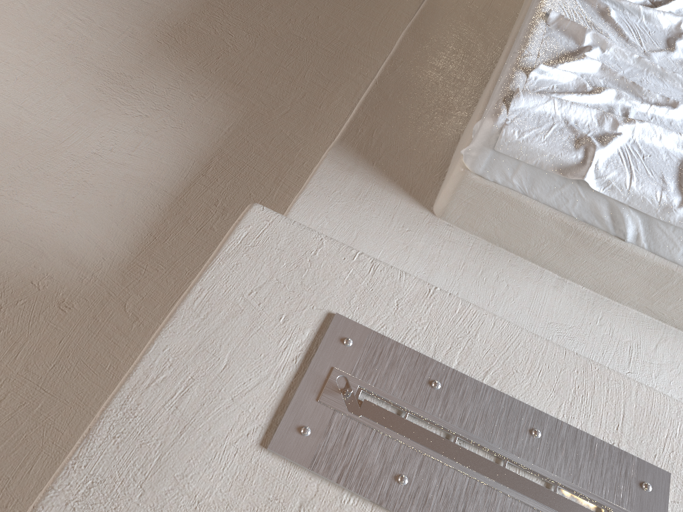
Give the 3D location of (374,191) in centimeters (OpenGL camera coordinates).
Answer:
(11, 20, -189)

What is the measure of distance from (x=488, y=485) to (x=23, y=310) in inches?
52.7

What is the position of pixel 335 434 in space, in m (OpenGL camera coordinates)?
(-0.01, -0.32, -1.05)

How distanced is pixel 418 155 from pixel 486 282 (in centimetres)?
51

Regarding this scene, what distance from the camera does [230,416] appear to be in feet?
3.40

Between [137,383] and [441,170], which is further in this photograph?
[441,170]

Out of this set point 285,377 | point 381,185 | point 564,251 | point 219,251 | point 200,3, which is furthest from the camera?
point 200,3

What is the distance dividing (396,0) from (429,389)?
2.28m

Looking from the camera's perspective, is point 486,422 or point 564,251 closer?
point 486,422

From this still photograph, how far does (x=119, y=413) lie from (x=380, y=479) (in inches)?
18.1

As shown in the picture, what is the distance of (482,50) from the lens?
7.94ft

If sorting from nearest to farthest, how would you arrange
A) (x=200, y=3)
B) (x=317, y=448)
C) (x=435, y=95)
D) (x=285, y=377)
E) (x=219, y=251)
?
(x=317, y=448) < (x=285, y=377) < (x=219, y=251) < (x=435, y=95) < (x=200, y=3)

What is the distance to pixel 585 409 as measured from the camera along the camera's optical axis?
118 cm

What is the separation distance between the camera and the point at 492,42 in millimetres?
2464

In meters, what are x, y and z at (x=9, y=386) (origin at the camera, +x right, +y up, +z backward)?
(-0.87, -0.35, -1.55)

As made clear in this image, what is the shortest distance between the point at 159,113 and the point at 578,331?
5.30ft

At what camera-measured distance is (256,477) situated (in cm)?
99

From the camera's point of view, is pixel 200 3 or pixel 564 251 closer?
pixel 564 251

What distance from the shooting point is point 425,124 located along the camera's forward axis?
2.11m

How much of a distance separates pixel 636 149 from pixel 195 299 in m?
1.21

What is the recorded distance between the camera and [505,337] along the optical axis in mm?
1236

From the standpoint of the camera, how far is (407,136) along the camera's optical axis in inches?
80.9

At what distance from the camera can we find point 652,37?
6.26ft
